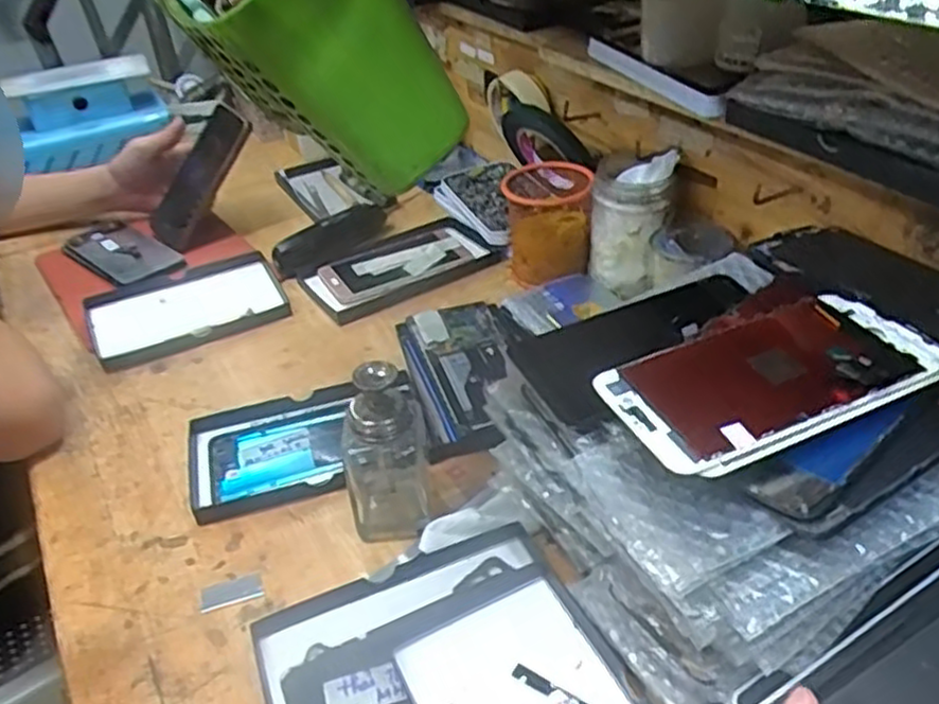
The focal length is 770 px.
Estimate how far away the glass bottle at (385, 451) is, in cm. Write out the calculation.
Endpoints: (380, 361), (389, 540)
Actual span ~ 11.9 cm
Apparent span = sqrt((389 - 380)**2 + (540 - 361)**2) = 179 px
Distance from the camera = focal length * actual span / apparent span = 770 * 11.9 / 179 = 51.2 cm
